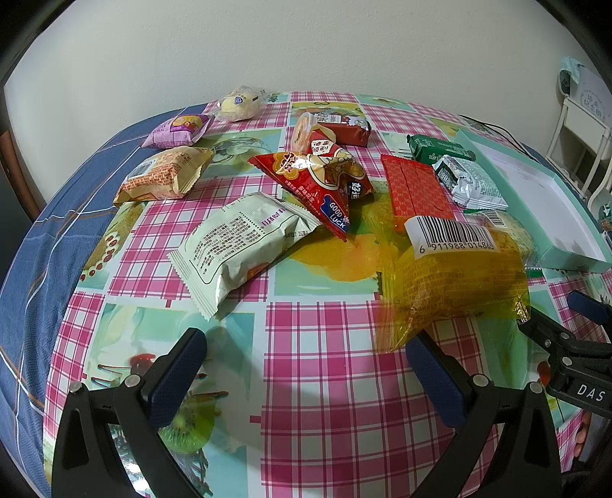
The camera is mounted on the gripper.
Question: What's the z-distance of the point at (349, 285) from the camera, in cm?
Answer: 13.0 centimeters or so.

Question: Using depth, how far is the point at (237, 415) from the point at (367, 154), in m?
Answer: Somewhere around 0.253 meters.

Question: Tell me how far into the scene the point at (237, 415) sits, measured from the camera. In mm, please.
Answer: Maybe 87 millimeters.

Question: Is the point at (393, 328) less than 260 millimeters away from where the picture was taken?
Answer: Yes.

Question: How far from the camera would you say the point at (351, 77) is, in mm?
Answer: 374 millimeters or so.

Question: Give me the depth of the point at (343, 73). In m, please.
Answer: I'd estimate 0.368 meters.

